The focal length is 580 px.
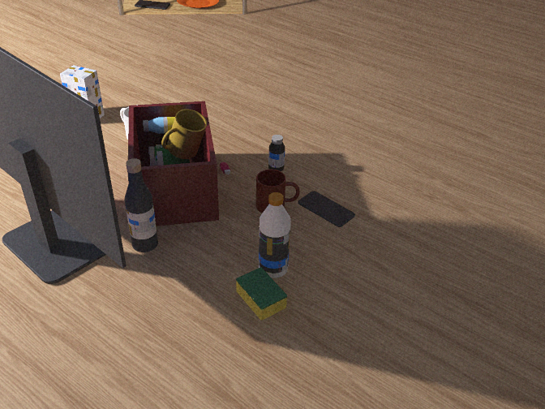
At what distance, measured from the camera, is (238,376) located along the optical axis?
3.587ft

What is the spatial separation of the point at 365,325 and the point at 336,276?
14.7cm

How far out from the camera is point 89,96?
5.678 feet

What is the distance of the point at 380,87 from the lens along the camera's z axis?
2035mm

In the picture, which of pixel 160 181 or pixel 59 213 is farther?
pixel 160 181

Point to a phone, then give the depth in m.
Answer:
(326, 208), 1.480 m

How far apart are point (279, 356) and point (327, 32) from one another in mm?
1645

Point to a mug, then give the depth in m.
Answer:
[272,180], 1.488 m

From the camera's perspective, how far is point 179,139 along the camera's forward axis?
4.794 feet

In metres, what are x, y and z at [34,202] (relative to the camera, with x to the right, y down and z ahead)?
(-0.503, -0.004, 1.239)

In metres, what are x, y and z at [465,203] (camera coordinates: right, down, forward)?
(0.515, -0.003, 1.529)

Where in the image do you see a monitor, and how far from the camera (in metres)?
(40, 153), 1.162 metres

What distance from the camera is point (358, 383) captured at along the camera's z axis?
1088 mm

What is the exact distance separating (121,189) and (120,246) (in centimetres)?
46.1

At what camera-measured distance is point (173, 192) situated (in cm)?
136.9

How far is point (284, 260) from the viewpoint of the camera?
127.5cm

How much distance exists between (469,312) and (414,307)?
12.0 centimetres

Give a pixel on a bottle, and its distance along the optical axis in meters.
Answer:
(276, 153), 1.576 meters

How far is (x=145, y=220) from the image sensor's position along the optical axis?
50.96 inches

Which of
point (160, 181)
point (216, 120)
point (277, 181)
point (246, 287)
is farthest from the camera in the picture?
point (216, 120)

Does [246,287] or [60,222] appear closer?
[246,287]
